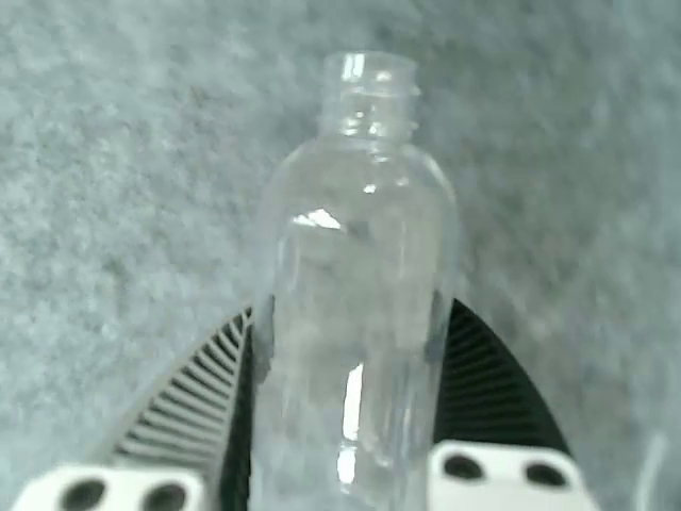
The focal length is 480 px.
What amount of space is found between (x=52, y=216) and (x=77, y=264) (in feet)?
0.047

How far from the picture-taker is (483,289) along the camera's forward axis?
0.448 ft

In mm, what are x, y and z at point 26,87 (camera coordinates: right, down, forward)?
(-80, -44, 123)

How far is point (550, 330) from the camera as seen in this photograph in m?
0.140

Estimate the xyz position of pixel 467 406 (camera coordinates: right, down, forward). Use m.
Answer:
(0.027, 0.031, 0.100)

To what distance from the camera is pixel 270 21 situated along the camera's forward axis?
0.386 feet

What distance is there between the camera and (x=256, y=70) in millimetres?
121

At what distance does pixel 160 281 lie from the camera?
13.7cm

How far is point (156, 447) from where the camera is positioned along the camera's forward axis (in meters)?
0.090

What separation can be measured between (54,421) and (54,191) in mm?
74

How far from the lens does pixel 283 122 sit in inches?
4.88

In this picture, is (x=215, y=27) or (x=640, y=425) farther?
(x=640, y=425)

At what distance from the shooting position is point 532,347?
14.2 cm

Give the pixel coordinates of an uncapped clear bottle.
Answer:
(356,245)

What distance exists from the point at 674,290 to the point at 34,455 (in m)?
0.202

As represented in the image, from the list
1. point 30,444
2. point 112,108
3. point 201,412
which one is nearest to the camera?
point 201,412

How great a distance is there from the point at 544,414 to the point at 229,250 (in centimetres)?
8.8

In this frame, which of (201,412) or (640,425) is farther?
(640,425)
